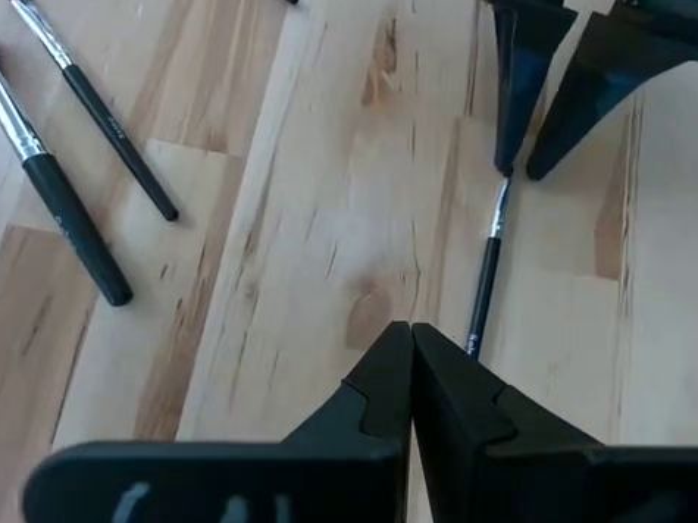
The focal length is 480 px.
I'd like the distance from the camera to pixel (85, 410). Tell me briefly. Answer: Depth: 187 millimeters.
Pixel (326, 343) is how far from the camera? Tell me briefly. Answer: It's roughly 197 millimeters from the lens.
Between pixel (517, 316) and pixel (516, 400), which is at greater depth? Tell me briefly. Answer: Pixel (517, 316) lies farther out.
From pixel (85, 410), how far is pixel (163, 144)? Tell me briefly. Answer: About 113 millimeters, straight-line.
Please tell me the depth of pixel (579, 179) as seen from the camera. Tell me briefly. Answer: 218 millimeters.
